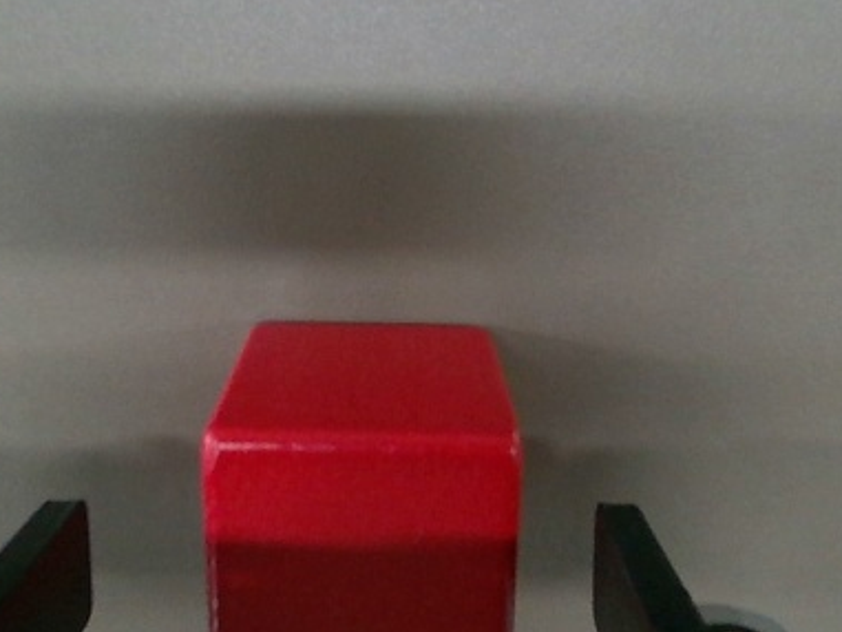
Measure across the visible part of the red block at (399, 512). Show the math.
Physical span ≈ 4.8 cm
Edge pixels: (206, 512), (518, 512)
Span in the image = 518 − 206 = 312 px
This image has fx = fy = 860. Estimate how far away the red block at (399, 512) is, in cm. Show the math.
Depth = focal length × physical span / span in the image = 860 × 4.8 / 312 = 13.2 cm
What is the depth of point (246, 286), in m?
0.172
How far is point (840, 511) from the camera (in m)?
0.186
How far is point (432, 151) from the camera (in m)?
0.167
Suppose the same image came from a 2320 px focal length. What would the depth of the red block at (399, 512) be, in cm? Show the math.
Depth = focal length × physical span / span in the image = 2320 × 4.8 / 312 = 35.7 cm
